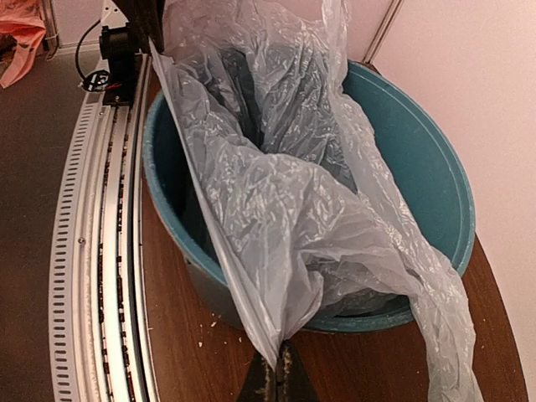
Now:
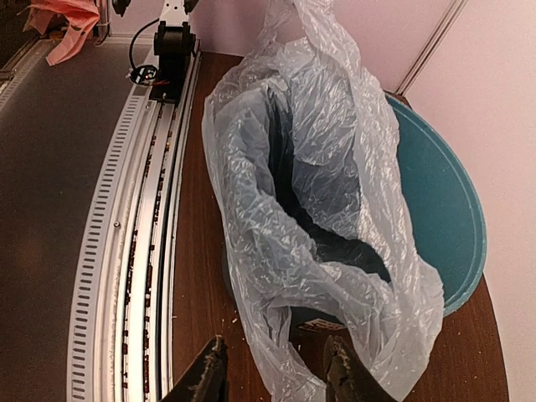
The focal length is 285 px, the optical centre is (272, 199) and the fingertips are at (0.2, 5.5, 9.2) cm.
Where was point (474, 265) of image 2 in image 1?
[464, 229]
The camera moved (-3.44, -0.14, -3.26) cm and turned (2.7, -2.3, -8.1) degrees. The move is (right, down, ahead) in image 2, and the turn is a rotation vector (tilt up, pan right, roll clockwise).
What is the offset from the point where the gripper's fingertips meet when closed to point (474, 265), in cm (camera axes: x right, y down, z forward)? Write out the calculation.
Same point in image 1: (464, 229)
Lens distortion: too large to triangulate
Estimated depth ≈ 19.1 cm
Right of the camera ≈ 16.8 cm
Down from the camera ≈ 5.6 cm
From the fingertips = (right, down, depth) - fingertips = (16.8, 5.6, 19.1) - (0.2, 5.5, 9.2) = (16.6, 0.1, 9.9) cm
Between the fingers? no
